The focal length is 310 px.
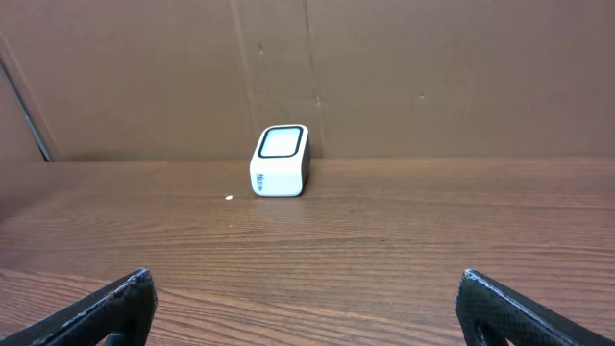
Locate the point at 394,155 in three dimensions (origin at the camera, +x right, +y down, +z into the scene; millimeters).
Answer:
(179, -33, 621)

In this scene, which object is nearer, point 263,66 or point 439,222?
point 439,222

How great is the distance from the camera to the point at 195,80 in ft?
2.208

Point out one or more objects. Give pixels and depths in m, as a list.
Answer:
- white scanner [282,160]: 0.514 m
- cardboard wall [433,78]: 0.540 m

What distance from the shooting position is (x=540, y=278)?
0.313 m

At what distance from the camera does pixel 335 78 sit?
0.588m

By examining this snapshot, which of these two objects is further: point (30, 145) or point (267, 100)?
point (30, 145)

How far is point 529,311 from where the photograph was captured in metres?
0.066

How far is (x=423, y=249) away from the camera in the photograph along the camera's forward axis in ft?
1.227

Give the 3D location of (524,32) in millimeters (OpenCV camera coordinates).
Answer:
(338, -215, 475)

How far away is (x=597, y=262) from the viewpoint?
32.2 cm

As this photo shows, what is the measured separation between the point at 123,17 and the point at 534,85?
0.798 metres

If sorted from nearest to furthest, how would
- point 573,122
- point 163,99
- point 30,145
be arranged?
1. point 573,122
2. point 163,99
3. point 30,145

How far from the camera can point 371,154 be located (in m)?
0.634

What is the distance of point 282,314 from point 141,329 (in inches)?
9.75

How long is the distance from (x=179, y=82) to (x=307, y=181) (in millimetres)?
373

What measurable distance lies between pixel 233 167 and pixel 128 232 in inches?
9.75

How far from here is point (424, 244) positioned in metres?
0.381
